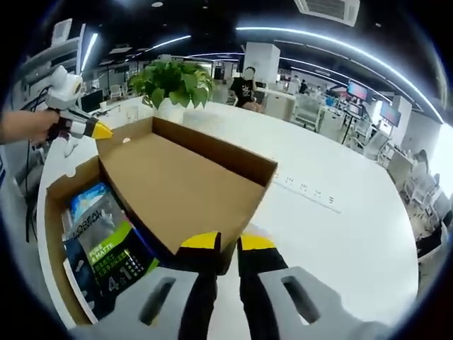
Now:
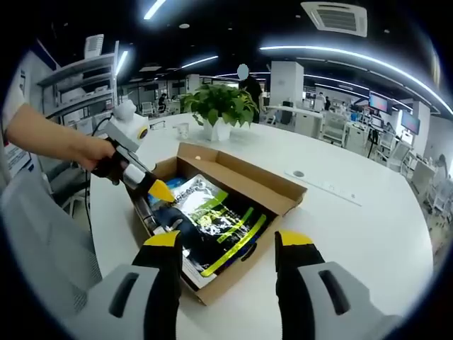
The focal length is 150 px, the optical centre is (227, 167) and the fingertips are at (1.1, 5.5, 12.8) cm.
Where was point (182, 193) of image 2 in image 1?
[88, 219]
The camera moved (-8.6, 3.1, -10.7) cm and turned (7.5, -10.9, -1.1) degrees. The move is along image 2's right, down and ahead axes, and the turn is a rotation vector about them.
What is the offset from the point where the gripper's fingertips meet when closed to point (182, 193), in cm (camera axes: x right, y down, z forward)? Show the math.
Match in image 1: (88, 219)
Lens distortion: too large to triangulate
Estimated depth ≈ 25.4 cm
Right of the camera ≈ -7.9 cm
Down from the camera ≈ 4.6 cm
Offset = (right, down, depth) - fingertips = (-7.9, 4.6, 25.4) - (1.1, 5.5, 12.8) = (-9.0, -0.9, 12.6) cm
Would closing now pinch that exact spot? no
